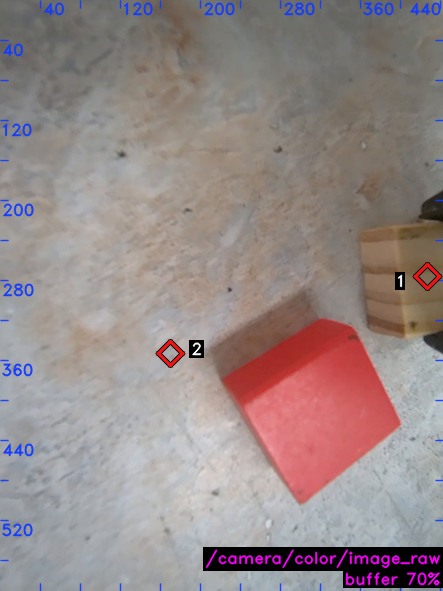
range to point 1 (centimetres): 7.9
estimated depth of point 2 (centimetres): 8.1
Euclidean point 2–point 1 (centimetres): 6.4
